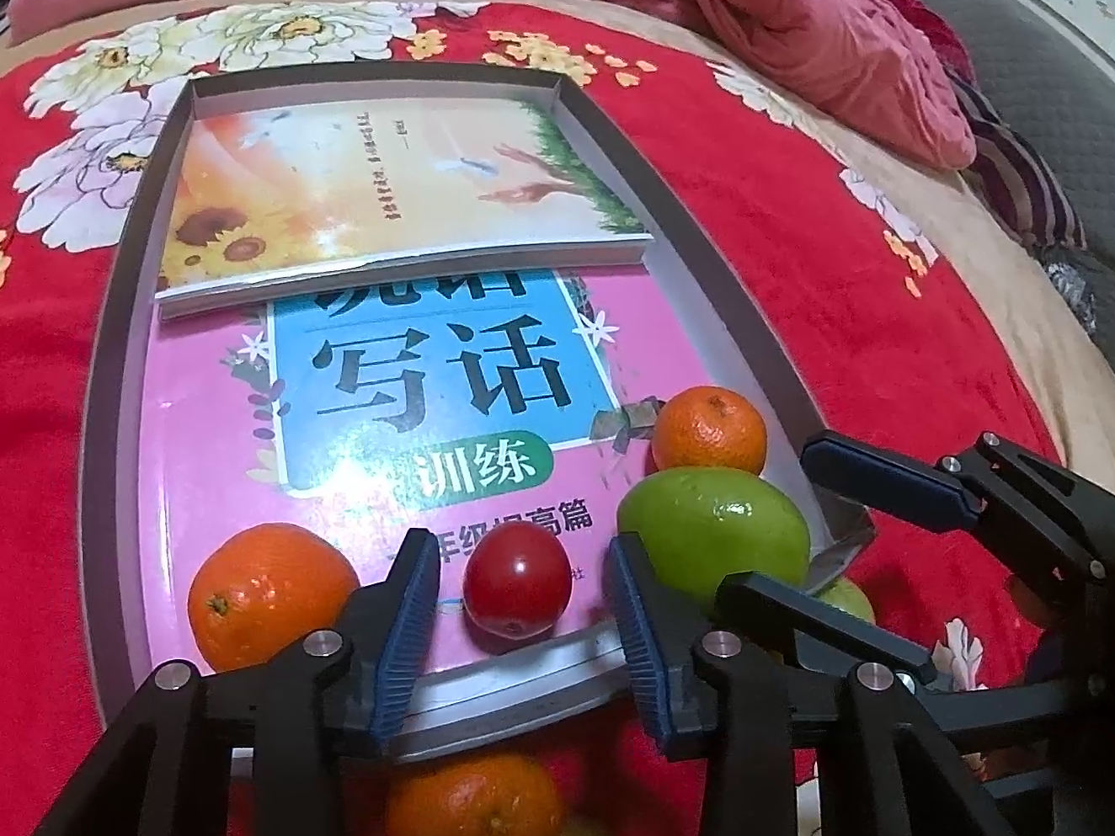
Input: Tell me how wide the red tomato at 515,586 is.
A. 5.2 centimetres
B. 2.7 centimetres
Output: B. 2.7 centimetres
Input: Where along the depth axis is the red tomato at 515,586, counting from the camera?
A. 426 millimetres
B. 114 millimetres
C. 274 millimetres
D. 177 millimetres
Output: B. 114 millimetres
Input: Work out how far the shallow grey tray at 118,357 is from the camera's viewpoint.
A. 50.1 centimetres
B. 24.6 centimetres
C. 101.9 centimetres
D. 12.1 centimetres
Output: D. 12.1 centimetres
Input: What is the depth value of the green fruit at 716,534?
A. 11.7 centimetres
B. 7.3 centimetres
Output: A. 11.7 centimetres
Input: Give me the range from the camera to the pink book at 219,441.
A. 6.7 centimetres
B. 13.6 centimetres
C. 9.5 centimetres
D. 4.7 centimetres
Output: B. 13.6 centimetres
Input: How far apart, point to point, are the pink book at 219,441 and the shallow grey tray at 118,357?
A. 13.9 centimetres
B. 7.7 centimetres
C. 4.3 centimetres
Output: C. 4.3 centimetres
